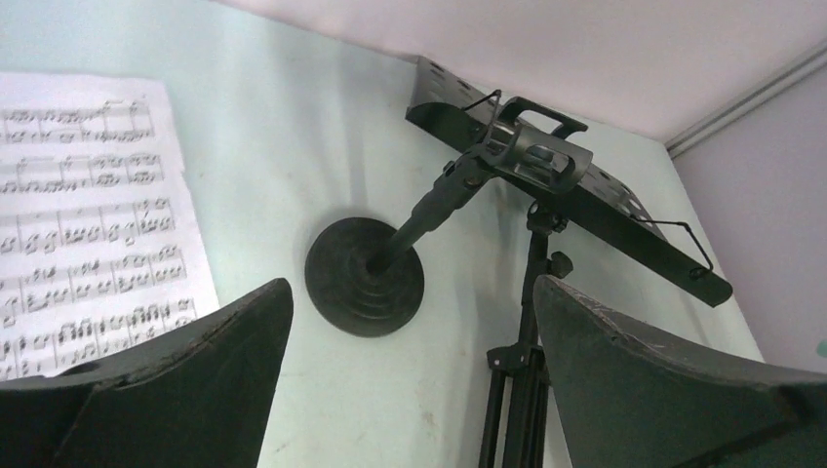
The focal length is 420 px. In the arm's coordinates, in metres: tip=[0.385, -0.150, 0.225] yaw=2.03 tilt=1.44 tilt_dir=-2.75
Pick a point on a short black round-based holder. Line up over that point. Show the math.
Short black round-based holder: at (366, 301)
Going straight down, the gripper lands at: (285, 391)
Offset right in the picture ≈ 0.052 m
Offset up in the picture ≈ 0.074 m
Picture right, in the arm's axes = (cos(yaw), sin(yaw)) = (cos(2.03), sin(2.03)) = (-0.443, 0.896)
Picture up, in the arm's axes = (-sin(yaw), cos(yaw)) = (-0.896, -0.443)
Move = offset right * picture right + offset up * picture up = 0.052 * (-0.443, 0.896) + 0.074 * (-0.896, -0.443) = (-0.089, 0.014) m
Goal = tip + move = (0.385, -0.150) + (-0.089, 0.014) = (0.296, -0.136) m
Distance to move = sqrt((-0.089)^2 + 0.014^2) = 0.090 m
Already lined up (within 0.02 m)? 0.090 >= 0.02, so no
